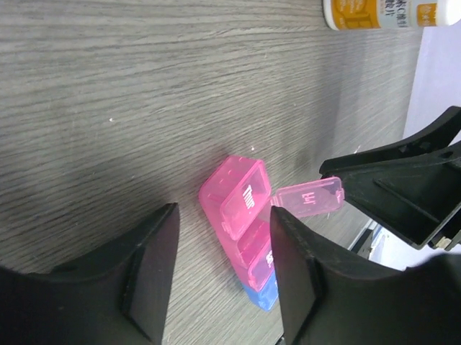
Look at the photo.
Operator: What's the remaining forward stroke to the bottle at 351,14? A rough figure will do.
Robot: 14 cm
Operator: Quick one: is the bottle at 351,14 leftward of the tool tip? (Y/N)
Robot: N
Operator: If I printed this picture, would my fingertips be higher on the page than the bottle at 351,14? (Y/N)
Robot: N
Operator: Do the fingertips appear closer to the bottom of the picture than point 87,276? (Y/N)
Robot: N
